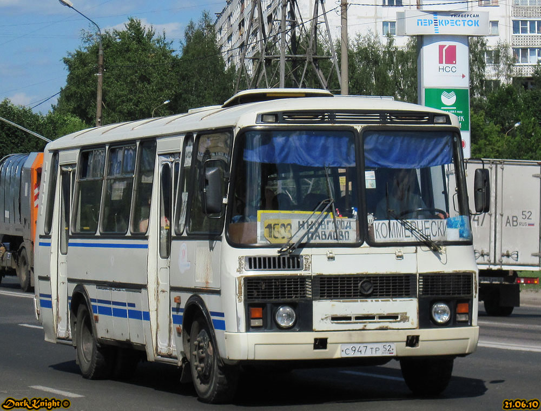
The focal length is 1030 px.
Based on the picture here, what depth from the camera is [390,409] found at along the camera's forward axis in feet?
28.2

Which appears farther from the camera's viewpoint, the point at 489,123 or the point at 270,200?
the point at 489,123

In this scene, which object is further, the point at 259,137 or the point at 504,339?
the point at 504,339

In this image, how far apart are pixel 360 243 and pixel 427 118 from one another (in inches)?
54.9

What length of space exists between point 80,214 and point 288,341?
179 inches

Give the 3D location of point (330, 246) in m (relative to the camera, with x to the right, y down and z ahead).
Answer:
(0.51, 0.34, 8.67)

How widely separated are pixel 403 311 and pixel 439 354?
19.5 inches

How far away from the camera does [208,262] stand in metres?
9.06

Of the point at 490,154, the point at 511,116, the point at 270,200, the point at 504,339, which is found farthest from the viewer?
the point at 511,116

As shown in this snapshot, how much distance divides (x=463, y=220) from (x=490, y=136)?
191 feet

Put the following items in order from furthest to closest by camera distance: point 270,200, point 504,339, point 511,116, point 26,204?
point 511,116 > point 26,204 > point 504,339 > point 270,200

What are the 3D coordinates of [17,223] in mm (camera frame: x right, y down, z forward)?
(-7156, 512, 29141)

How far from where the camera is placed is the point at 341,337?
28.2 feet

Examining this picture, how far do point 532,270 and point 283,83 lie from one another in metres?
16.0

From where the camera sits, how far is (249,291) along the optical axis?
848 cm

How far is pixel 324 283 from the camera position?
8617 mm

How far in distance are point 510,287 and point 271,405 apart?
1246 cm

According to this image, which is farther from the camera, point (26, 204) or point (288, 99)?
point (26, 204)

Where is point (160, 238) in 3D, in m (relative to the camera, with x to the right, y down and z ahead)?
(-1.09, 0.33, 10.27)

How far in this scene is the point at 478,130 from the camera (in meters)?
67.7

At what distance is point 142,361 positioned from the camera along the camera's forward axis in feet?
43.2

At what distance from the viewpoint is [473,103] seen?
71.1 meters

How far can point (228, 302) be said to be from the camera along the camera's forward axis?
8.52 metres
